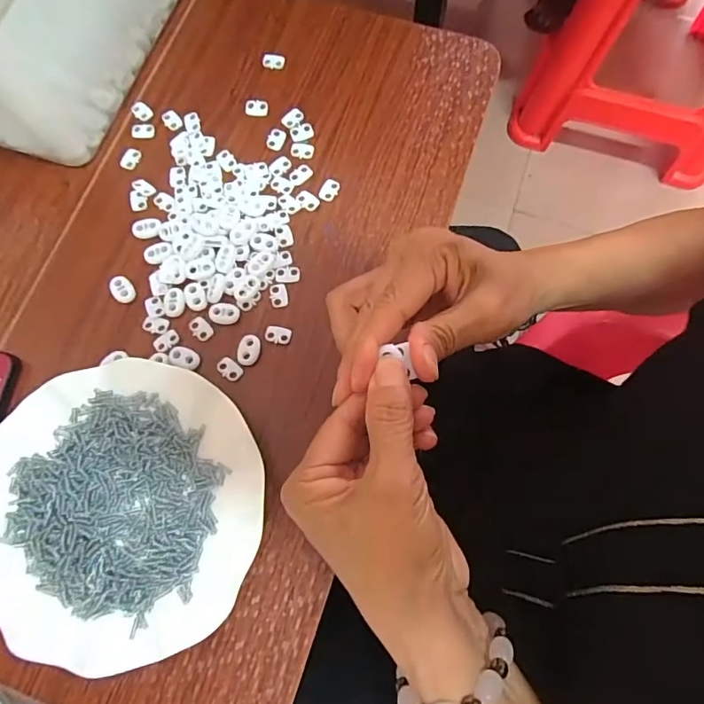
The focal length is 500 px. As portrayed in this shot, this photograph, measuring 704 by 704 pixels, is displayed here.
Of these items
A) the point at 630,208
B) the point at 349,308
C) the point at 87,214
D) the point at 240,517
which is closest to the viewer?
the point at 349,308

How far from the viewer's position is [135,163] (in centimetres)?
41.4

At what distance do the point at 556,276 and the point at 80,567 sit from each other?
344 mm

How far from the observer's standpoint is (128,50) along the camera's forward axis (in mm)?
425

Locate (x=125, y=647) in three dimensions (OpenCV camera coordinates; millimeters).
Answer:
(-136, 177, 299)

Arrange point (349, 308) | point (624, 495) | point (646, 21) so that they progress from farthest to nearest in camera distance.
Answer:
1. point (646, 21)
2. point (624, 495)
3. point (349, 308)

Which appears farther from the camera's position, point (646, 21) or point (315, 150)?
point (646, 21)

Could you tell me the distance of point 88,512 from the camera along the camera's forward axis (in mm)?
326

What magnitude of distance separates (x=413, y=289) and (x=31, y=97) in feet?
1.16

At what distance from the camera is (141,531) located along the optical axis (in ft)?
1.07

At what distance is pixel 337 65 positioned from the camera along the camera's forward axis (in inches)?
17.31

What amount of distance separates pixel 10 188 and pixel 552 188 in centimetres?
90.2

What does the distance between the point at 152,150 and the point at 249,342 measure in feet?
0.63

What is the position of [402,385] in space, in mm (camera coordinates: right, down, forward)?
(23, 15, 231)

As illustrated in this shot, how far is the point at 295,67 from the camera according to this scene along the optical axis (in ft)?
1.43

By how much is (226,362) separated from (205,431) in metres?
0.05

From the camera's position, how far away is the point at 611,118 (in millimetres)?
910

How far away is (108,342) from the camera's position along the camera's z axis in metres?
0.37

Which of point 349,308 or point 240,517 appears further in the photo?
point 240,517

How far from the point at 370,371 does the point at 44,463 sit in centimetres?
24.2

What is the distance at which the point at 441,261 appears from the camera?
252 millimetres

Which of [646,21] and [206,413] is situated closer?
[206,413]

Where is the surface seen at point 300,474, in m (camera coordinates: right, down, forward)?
(-0.024, 0.057, 0.233)
